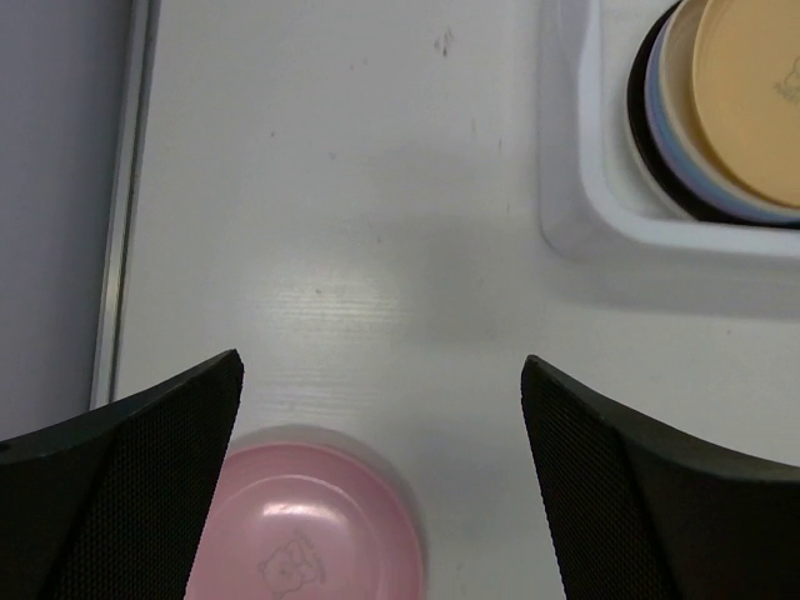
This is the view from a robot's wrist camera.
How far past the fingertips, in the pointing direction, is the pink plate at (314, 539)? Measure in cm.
1.4 centimeters along the approach axis.
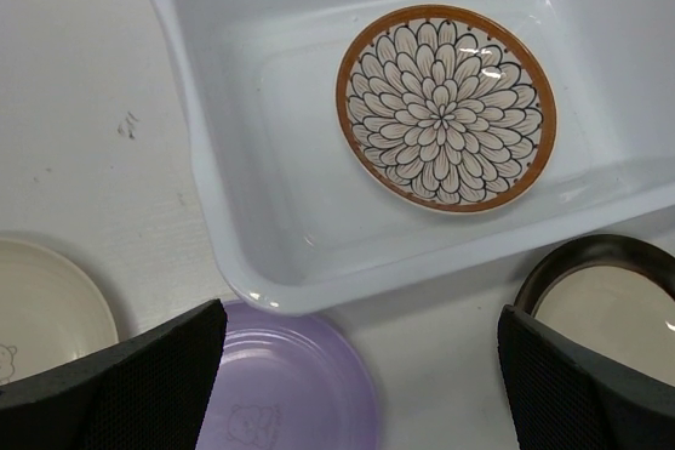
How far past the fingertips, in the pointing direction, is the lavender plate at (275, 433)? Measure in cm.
4.6 centimeters along the approach axis.
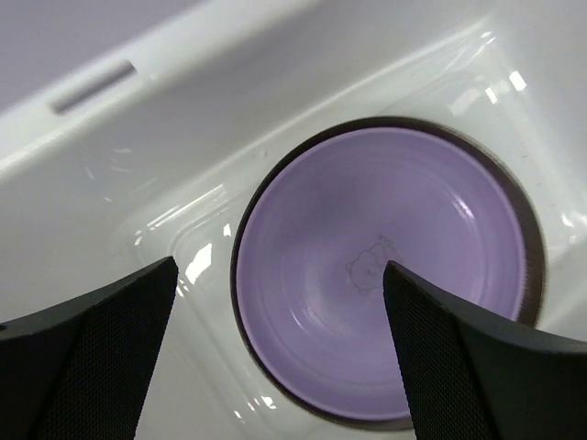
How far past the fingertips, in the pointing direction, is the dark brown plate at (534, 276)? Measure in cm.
4.8 centimeters along the approach axis.
